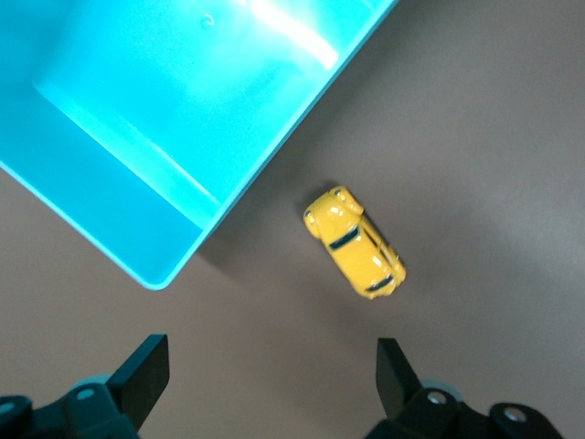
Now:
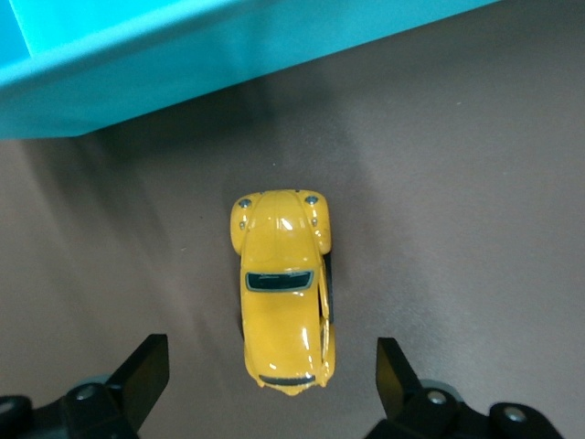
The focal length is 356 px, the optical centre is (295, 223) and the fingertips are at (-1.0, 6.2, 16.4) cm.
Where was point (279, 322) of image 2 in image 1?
[357, 258]
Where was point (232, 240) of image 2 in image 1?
[312, 233]
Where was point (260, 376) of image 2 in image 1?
[366, 290]
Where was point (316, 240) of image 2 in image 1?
[351, 209]
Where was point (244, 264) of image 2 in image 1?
[324, 242]
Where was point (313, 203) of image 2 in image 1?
[339, 193]
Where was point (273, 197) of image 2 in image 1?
[319, 201]
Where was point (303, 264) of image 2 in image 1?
[351, 225]
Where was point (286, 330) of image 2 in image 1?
[363, 260]
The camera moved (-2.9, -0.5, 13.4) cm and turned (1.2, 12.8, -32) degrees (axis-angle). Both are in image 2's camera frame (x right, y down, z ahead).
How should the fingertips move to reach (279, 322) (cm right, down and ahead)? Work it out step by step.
Match in image 1: (357, 258)
Lens distortion: small
With the camera's turn undone = (357, 258) rotated by (-1.2, -12.8, 32) degrees = (251, 271)
Parallax in y = 271 − 322 = -51 px
Pixels from centre = 271 − 223 = 48 px
Depth = (focal length × move down − pixels from centre × move ahead) / parallax = (356 × (-0.5) − 48 × 13.4) / (-51) = (-178 − 643.2) / (-51) = -821.2 / (-51) = 16.1 cm
Right of the camera = (x − centre x) × depth / focal length = (279 − 295) × 16.1 / 356 = -0.7 cm
Down from the camera = (y − centre y) × depth / focal length = (322 − 223) × 16.1 / 356 = 4.5 cm
From the fingertips = (right, down, depth) − fingertips = (-0.7, 4.5, 16.1) − (-1.0, 6.2, 16.4) = (0.3, -1.7, -0.3) cm
Would closing now pinch that exact spot? maybe
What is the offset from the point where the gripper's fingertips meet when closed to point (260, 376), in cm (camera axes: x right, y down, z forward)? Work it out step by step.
Match in image 1: (366, 290)
Lens distortion: small
With the camera's turn undone = (366, 290) rotated by (-1.2, -12.8, 32) degrees = (242, 303)
Parallax in y = 303 − 376 = -73 px
Pixels from centre = 303 − 223 = 80 px
Depth = (focal length × move down − pixels from centre × move ahead) / parallax = (356 × (-0.5) − 80 × 13.4) / (-73) = (-178 − 1072) / (-73) = -1250 / (-73) = 17.1 cm
Right of the camera = (x − centre x) × depth / focal length = (260 − 295) × 17.1 / 356 = -1.7 cm
Down from the camera = (y − centre y) × depth / focal length = (376 − 223) × 17.1 / 356 = 7.3 cm
From the fingertips = (right, down, depth) − fingertips = (-1.7, 7.3, 17.1) − (-1.0, 6.2, 16.4) = (-0.7, 1.1, 0.7) cm
Would closing now pinch that exact spot? maybe
